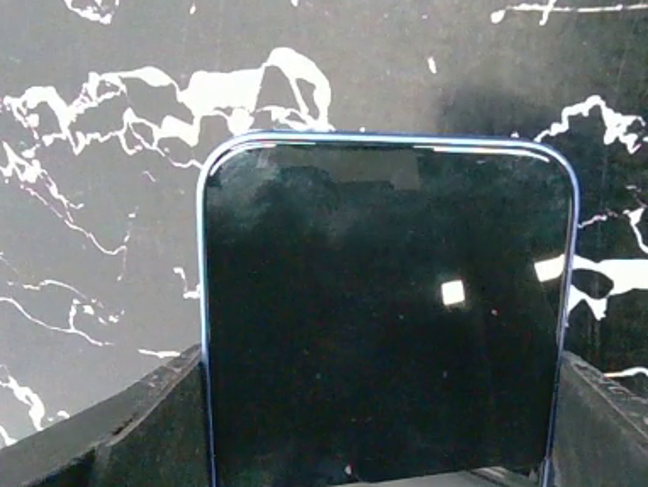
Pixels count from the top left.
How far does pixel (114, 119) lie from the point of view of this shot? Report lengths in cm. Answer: Approximately 21.2cm.
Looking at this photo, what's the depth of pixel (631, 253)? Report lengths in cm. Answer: Approximately 12.8cm.
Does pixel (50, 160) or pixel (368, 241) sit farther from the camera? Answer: Pixel (50, 160).
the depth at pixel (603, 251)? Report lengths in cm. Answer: Approximately 13.2cm.
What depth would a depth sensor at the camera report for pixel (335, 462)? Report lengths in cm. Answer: Approximately 13.3cm.
